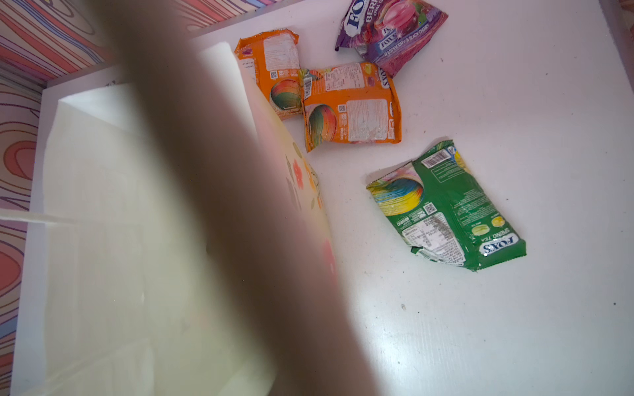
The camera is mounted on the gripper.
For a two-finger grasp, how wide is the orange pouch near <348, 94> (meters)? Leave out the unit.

0.15

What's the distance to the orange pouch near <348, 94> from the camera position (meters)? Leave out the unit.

0.33

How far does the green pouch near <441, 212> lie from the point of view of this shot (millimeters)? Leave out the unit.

282

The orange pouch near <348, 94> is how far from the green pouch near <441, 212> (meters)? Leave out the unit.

0.20

